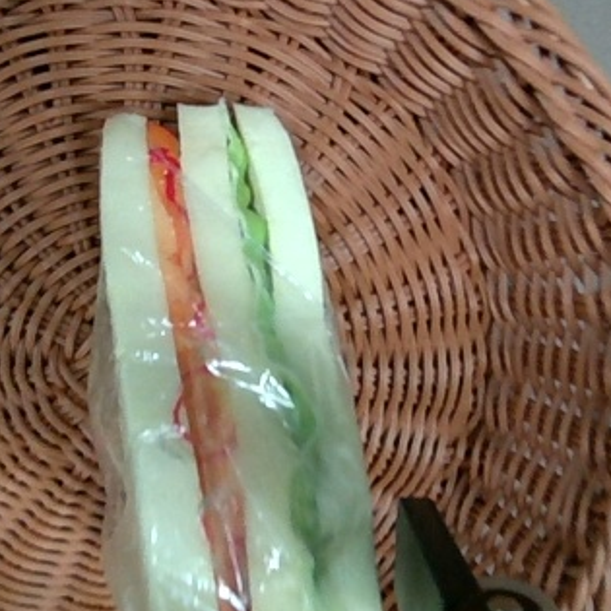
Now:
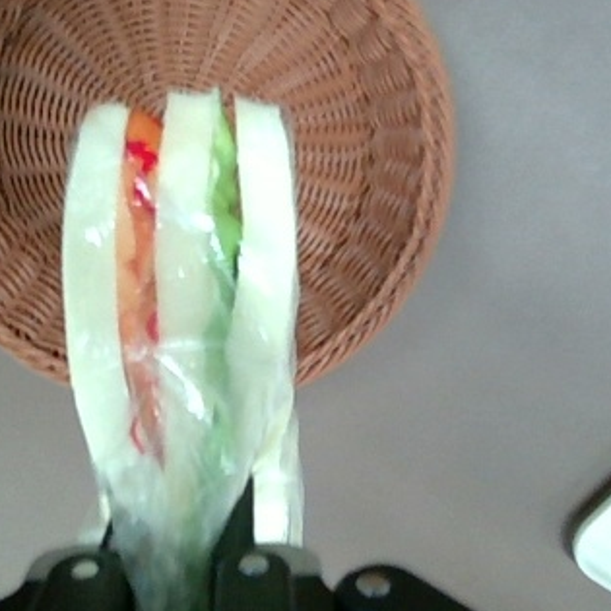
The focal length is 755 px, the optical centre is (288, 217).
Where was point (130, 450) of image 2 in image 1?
moved
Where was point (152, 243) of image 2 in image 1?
moved
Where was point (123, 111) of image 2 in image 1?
moved
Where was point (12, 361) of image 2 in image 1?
out of view
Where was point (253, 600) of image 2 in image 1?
on the gripper
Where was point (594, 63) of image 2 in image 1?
out of view
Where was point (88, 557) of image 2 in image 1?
on the gripper
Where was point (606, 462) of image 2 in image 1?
out of view
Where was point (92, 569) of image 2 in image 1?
on the gripper
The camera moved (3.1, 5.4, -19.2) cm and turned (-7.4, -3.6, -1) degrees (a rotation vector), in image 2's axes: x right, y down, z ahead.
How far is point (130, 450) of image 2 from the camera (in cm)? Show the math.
Same point in image 1: it moved, so can't triangulate
Estimated depth ~ 13.2 cm
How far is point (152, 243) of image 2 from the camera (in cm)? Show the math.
Same point in image 1: it moved, so can't triangulate
Estimated depth ~ 14.4 cm
